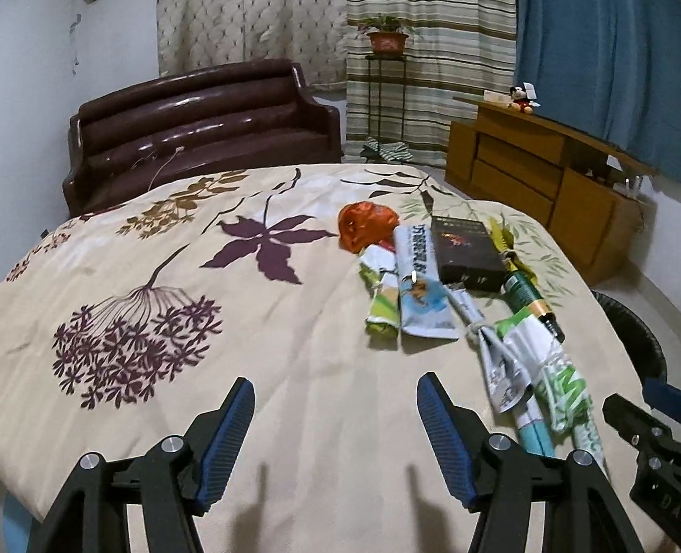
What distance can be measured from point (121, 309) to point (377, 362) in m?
0.210

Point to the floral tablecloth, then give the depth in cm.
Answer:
(140, 290), 23.0 cm

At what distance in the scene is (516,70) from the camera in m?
1.577

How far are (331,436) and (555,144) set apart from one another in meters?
1.599

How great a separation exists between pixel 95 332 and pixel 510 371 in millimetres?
298

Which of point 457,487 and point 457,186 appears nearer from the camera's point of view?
point 457,487

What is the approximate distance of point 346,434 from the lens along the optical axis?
14.0 cm

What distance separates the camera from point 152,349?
0.586 feet

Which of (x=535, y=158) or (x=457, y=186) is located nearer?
(x=535, y=158)

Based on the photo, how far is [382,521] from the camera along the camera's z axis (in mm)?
102

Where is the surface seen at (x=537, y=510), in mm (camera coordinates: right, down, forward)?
(100, 113, 95)

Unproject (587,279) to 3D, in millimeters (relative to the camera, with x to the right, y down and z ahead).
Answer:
(1200, -21, 1143)

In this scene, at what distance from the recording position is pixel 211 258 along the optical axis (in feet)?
0.876

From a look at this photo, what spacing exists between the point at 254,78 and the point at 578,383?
2652 millimetres

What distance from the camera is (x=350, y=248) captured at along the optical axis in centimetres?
27.3

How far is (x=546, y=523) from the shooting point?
0.048 m

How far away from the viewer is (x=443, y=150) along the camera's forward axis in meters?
2.304
